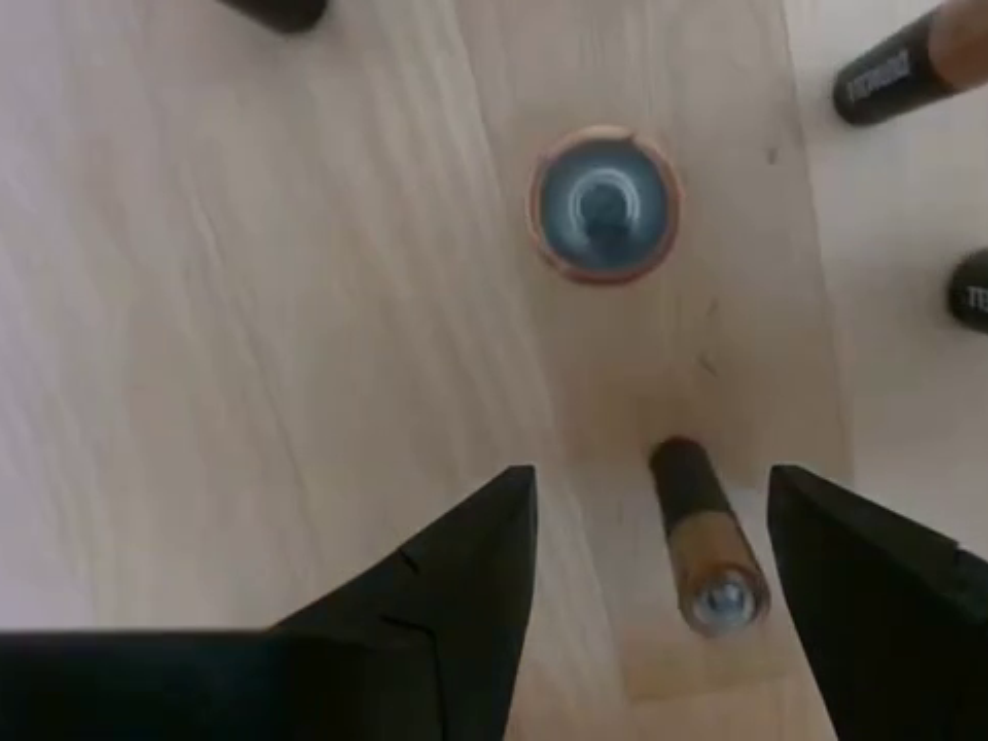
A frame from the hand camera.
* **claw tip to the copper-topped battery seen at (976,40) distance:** 2.9 in
